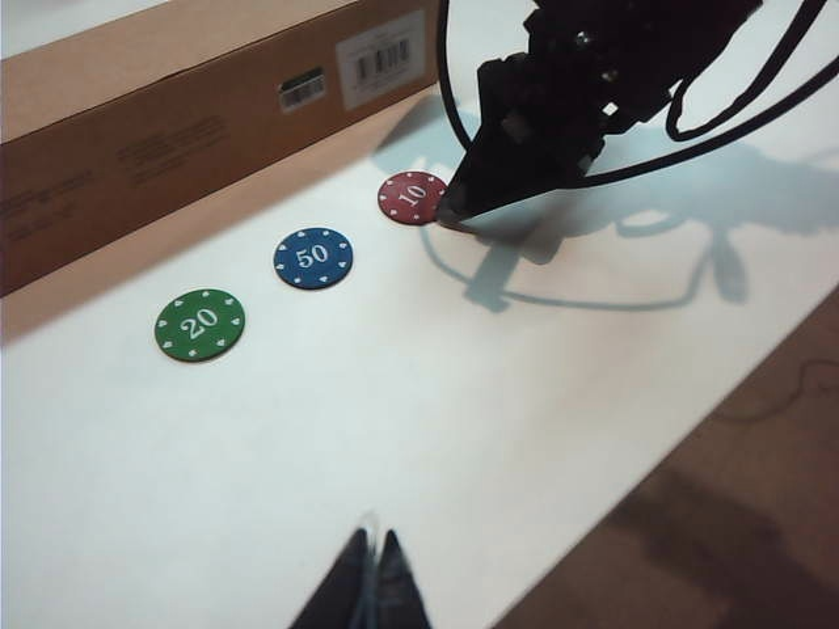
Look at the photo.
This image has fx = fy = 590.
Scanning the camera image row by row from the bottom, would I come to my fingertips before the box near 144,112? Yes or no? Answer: Yes.
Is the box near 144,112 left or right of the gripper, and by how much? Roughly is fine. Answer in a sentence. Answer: I need to move sideways to line up with the box near 144,112, and the move is 0.12 m left.
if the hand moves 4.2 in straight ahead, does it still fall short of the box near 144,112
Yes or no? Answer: Yes
